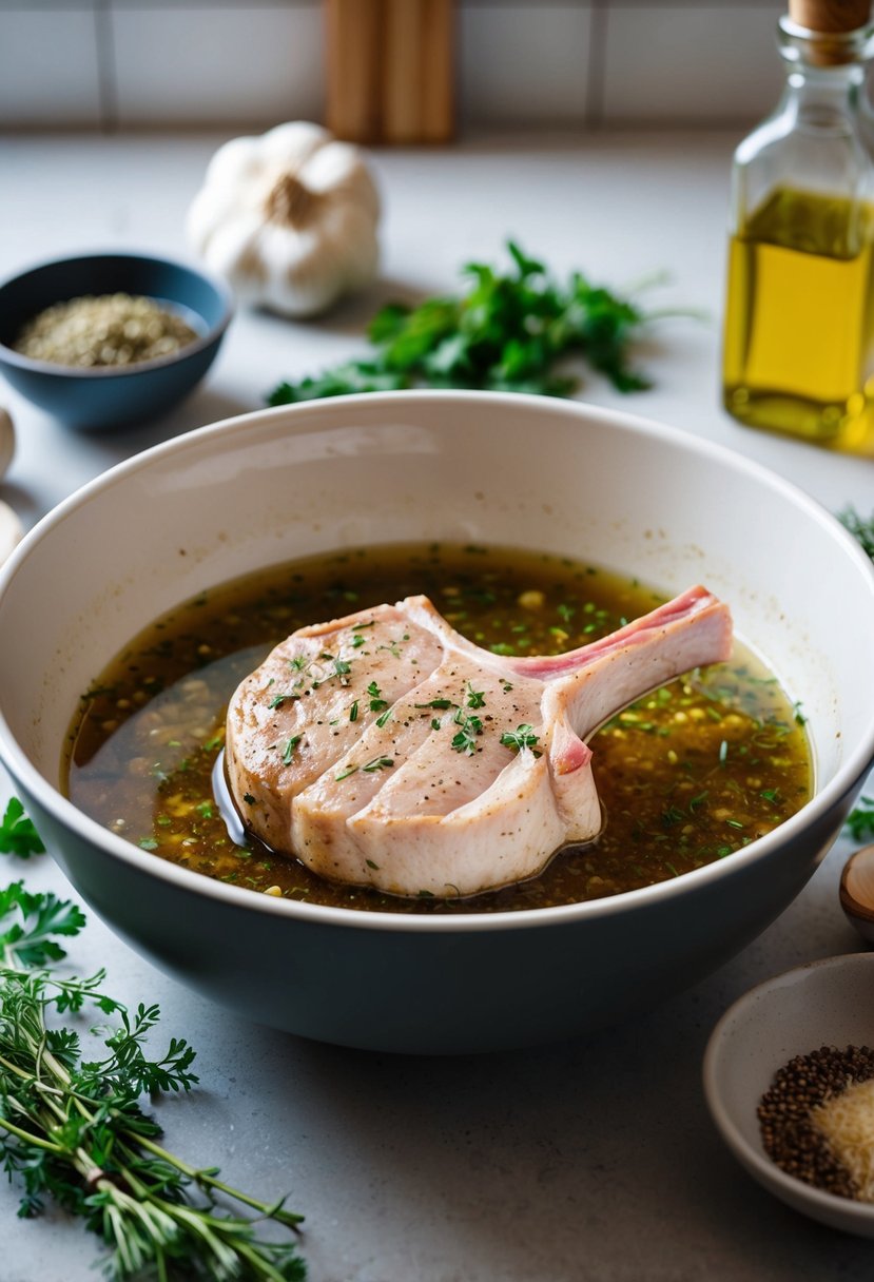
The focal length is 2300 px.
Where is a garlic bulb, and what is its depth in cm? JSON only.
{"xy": [287, 218], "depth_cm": 75.2}
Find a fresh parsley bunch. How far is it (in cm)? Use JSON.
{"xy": [492, 337], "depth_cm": 70.7}
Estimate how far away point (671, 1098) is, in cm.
46.8
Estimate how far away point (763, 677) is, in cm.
54.6
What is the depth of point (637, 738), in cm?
53.0
